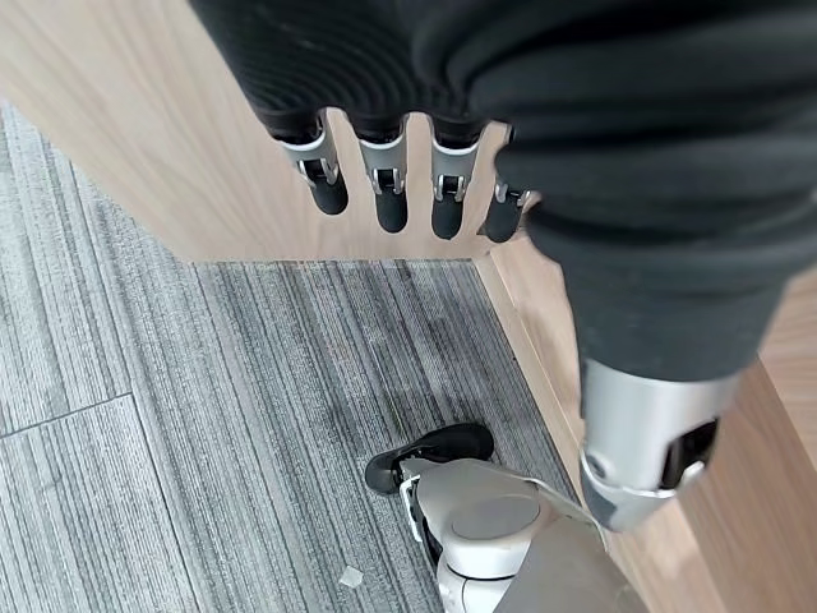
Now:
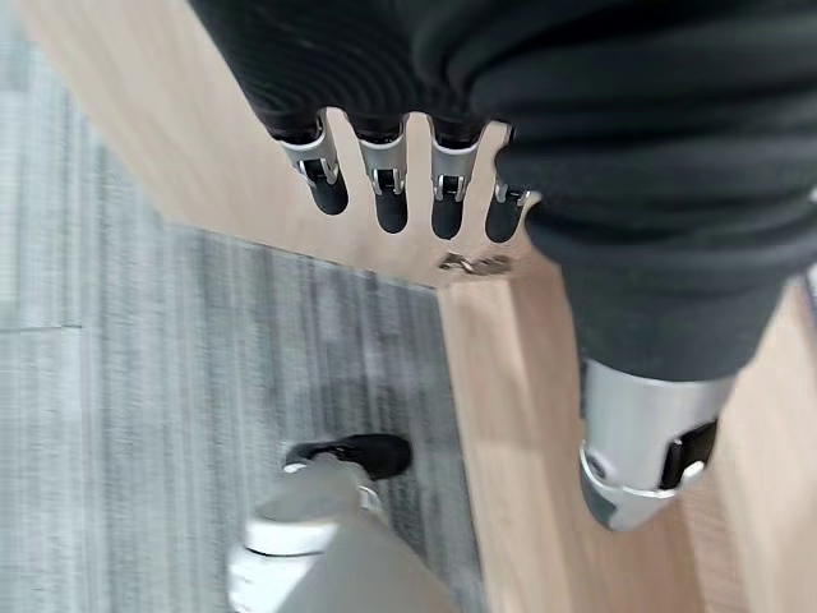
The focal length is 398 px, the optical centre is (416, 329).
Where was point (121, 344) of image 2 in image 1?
[173, 400]
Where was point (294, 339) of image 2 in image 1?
[341, 350]
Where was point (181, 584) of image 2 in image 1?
out of view
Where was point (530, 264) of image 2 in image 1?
hidden
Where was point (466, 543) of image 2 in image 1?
hidden
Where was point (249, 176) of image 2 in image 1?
[261, 186]
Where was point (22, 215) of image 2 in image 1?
[40, 295]
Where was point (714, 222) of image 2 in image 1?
on the gripper
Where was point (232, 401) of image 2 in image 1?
[298, 429]
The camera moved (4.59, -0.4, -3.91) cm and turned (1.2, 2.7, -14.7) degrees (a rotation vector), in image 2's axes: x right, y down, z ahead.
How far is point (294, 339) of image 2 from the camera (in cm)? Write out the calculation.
Match in image 1: (341, 350)
Lens distortion: small
Without the rotation = (341, 350) rotated by (-1.2, -2.7, 14.7) degrees = (318, 336)
Parallax in x = 318 − 294 = 24 px
Pixels from centre = 318 − 416 = -98 px
Depth = (focal length × move right − pixels from centre × move ahead) ÷ parallax = (398 × 4.59 − (-98) × (-3.91)) ÷ 24 = (1826.82 − 383.18) ÷ 24 = 1443.64 ÷ 24 = 60.2 cm
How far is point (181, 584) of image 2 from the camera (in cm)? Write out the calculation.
Match in image 1: out of view, so can't triangulate
Depth by eye ≈ 51.3 cm
